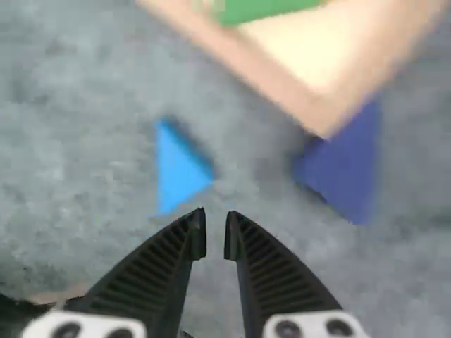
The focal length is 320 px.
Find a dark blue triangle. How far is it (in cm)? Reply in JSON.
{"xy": [345, 172], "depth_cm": 14.3}
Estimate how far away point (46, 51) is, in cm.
12.7
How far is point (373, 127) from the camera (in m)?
0.14
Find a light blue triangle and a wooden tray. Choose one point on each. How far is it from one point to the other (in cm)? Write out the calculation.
Light blue triangle: pixel (177, 170), depth ≈ 13.9 cm
Wooden tray: pixel (282, 84), depth ≈ 12.4 cm
Difference across the image ≈ 5.4 cm
Depth difference = 13.9 − 12.4 = 1.5 cm
Distance = √(difference across the image² + depth difference²) = √(5.4² + 1.5²) = 5.6 cm
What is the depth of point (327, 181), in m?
0.14
